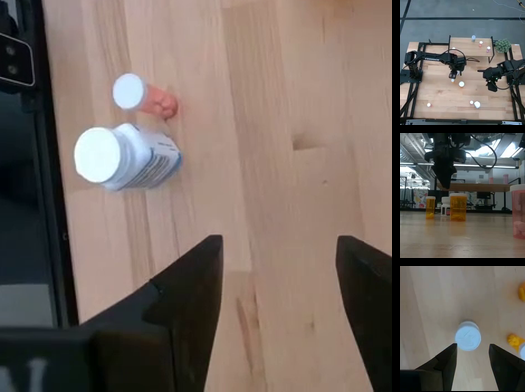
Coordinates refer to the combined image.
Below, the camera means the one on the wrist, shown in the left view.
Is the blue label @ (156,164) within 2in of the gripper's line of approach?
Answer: nope
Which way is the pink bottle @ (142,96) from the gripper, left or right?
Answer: left
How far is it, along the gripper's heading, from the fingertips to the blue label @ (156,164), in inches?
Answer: 7.1in
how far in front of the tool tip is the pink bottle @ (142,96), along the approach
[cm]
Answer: 17.8cm
